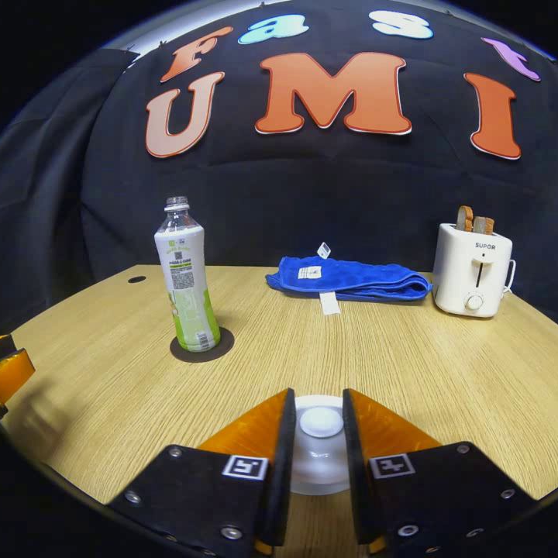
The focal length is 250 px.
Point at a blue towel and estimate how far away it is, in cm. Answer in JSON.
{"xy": [362, 281], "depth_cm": 49.7}
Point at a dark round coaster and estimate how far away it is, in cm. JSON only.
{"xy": [190, 357], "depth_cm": 29.1}
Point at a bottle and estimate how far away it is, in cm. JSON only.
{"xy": [179, 237], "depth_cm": 23.7}
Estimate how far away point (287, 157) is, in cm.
54.2
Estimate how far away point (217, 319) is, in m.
0.40
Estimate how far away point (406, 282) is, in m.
0.47
